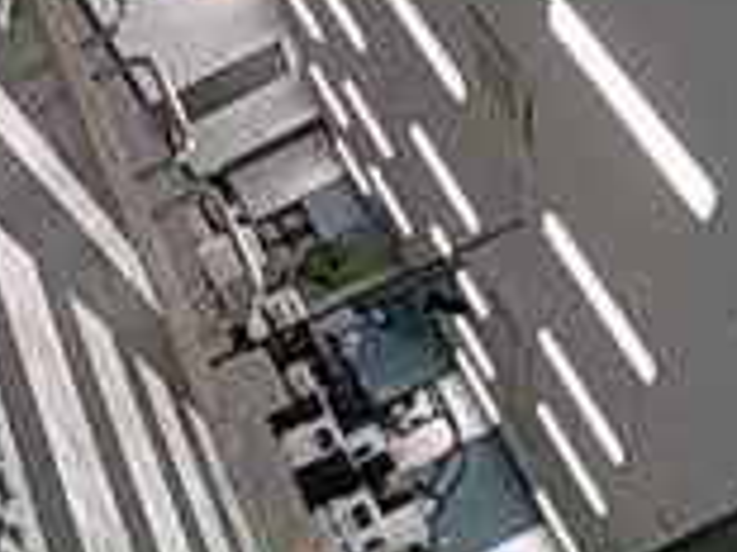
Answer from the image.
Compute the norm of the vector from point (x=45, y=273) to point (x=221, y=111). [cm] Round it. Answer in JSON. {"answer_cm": 411}
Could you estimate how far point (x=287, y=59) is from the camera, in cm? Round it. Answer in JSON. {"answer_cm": 835}
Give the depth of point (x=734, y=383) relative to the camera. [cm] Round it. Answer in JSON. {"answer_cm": 553}
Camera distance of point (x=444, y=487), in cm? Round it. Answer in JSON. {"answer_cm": 1048}
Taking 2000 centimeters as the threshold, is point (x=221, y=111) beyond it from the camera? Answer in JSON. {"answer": false}
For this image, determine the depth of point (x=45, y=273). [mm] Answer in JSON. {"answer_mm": 4508}
